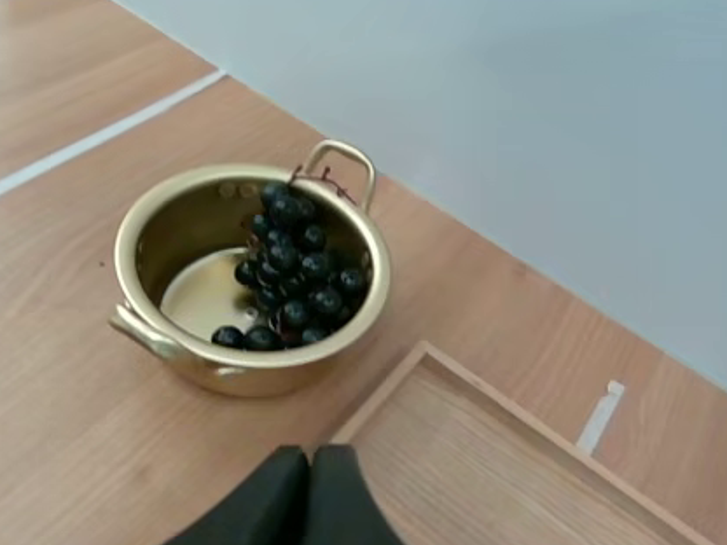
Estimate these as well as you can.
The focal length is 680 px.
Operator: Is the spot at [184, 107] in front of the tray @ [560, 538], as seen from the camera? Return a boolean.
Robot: false
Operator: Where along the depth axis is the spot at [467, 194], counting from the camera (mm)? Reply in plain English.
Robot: In camera coordinates, the spot at [467, 194] has a depth of 564 mm.
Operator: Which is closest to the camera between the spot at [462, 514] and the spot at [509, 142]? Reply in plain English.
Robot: Comparing the spot at [462, 514] with the spot at [509, 142], the nearer to the camera is the spot at [462, 514].
